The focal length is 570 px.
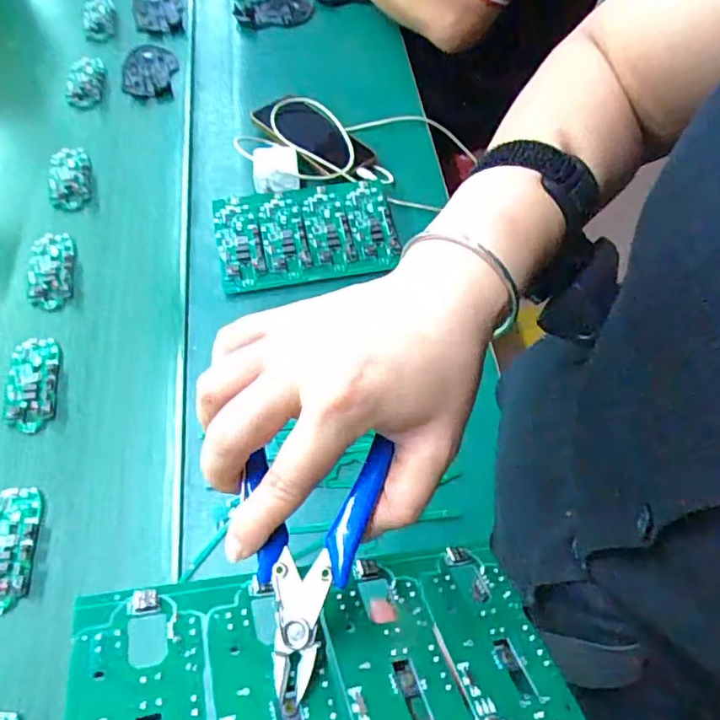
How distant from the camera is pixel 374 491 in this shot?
0.776 feet

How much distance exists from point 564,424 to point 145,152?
577 mm

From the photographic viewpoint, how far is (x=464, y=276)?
0.239 metres

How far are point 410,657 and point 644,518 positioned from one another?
0.109m

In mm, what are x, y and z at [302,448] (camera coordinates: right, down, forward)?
(-21, 33, 210)

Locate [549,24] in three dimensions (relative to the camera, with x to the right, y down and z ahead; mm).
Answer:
(273, -483, 825)

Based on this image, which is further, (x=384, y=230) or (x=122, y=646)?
(x=384, y=230)

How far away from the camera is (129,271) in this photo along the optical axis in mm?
610

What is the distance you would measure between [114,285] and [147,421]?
0.165m

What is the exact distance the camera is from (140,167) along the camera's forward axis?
2.158 feet

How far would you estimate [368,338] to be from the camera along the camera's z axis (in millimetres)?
225

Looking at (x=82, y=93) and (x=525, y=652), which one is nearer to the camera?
(x=525, y=652)

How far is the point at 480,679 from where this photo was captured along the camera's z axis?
234 millimetres

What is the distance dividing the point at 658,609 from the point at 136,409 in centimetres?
45.9

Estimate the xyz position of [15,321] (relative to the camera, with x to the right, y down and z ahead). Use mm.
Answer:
(-346, -39, 574)

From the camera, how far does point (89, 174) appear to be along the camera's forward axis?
0.660 m

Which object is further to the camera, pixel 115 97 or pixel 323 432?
pixel 115 97

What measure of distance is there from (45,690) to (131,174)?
513 millimetres

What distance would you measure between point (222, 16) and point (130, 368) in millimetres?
540

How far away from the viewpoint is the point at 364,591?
263 millimetres

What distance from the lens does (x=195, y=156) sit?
2.231ft

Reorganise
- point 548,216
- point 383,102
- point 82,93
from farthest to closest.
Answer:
point 383,102, point 82,93, point 548,216

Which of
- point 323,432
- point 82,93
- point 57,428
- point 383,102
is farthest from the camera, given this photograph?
point 383,102
